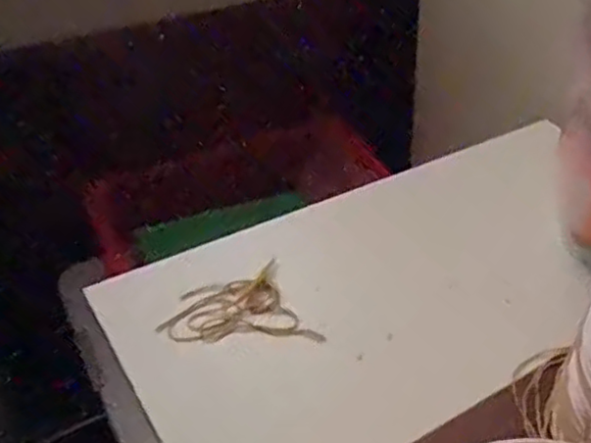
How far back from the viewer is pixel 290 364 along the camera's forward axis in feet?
1.837

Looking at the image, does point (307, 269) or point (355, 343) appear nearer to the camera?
point (355, 343)

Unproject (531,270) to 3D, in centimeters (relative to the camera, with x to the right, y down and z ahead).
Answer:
(21.8, 4.5, 59.9)

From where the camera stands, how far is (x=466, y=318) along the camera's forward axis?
0.583m

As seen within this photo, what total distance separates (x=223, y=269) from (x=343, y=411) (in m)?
0.179

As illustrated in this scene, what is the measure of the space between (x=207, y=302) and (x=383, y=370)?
16.4cm

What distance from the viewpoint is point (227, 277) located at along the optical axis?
63.1 centimetres

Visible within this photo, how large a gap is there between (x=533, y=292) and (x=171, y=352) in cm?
32.1

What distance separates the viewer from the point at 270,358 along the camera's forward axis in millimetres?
564

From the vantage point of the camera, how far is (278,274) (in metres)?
0.611

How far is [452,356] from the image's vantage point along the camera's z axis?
1.853 ft

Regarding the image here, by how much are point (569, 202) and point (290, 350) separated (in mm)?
288

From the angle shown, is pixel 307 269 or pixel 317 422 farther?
pixel 307 269

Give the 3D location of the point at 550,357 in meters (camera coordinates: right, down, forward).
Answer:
(0.208, 0.111, 0.525)

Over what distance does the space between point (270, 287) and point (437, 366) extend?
16.1 cm

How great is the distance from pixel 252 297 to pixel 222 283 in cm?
4.4

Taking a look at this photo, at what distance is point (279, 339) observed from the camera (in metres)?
0.572

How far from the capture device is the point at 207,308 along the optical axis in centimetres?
59.5

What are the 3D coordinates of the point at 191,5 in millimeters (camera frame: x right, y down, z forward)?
(-124, -263, 861)

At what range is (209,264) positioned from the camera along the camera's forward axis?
2.119 feet

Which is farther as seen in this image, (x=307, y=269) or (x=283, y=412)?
(x=307, y=269)
